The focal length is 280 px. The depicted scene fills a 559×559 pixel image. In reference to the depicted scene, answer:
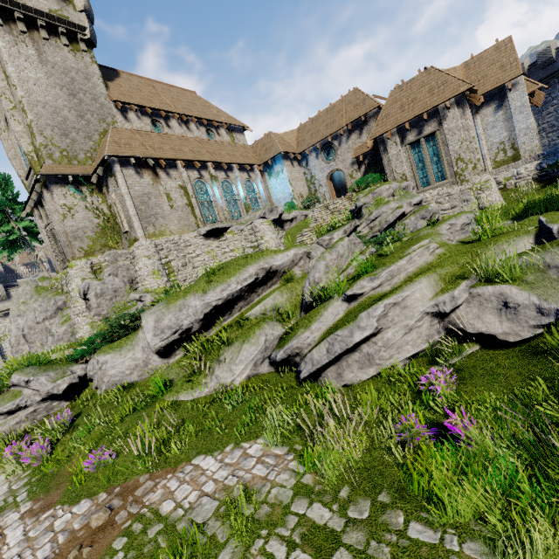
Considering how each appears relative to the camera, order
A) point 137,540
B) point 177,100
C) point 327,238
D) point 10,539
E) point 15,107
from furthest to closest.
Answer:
point 177,100
point 15,107
point 327,238
point 10,539
point 137,540

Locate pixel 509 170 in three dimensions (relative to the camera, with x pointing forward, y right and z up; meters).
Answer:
(18.83, 15.50, 7.33)

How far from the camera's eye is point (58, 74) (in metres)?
19.8

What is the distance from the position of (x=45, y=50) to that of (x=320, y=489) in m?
29.7

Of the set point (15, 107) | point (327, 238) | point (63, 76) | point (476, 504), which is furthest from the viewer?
point (63, 76)

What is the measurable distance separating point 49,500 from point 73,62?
89.9 feet

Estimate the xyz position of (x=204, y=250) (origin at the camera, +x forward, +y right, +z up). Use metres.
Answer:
(21.38, -5.71, 2.24)

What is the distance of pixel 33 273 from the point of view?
7162 centimetres

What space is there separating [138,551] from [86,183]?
22.2 meters

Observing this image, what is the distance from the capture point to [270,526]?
13.1 feet

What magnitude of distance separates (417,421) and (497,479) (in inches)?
51.9

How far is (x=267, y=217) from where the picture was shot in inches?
831

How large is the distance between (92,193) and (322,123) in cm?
2167

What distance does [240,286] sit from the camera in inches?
409

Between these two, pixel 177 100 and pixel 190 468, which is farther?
pixel 177 100

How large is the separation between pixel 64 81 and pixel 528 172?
3225 centimetres

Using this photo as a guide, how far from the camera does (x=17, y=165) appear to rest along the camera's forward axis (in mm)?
20703

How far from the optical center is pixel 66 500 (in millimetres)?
6016

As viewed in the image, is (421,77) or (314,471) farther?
(421,77)

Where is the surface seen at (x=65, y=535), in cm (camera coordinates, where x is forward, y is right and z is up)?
(504, -387, -462)

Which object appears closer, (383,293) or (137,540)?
(137,540)

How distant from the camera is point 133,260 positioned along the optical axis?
19.3 m

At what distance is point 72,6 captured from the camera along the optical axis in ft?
67.9
